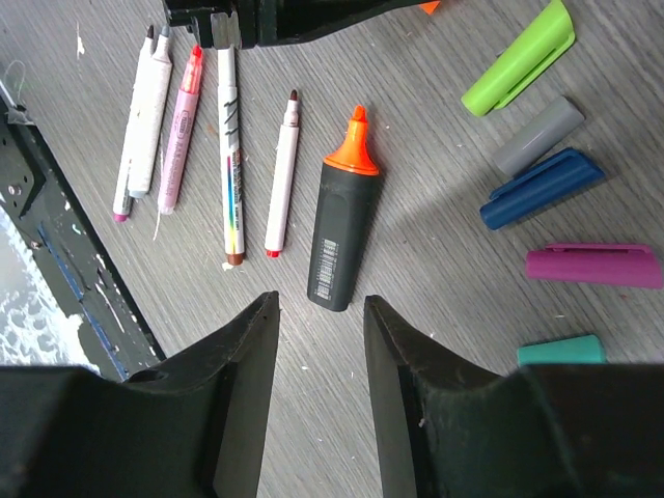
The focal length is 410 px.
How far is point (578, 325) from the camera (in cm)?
16.0
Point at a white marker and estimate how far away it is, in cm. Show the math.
Position in the image: (288, 132)
Endpoints: (272, 256), (294, 91)
Span in the image = sqrt((294 - 272)**2 + (256 - 91)**2) = 166 px
True span ~ 8.6 cm
Distance from the camera = focal length * true span / span in the image = 410 * 8.6 / 166 = 21.2 cm
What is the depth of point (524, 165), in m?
0.149
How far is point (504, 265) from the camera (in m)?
0.169
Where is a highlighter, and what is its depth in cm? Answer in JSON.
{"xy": [349, 175], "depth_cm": 17.9}
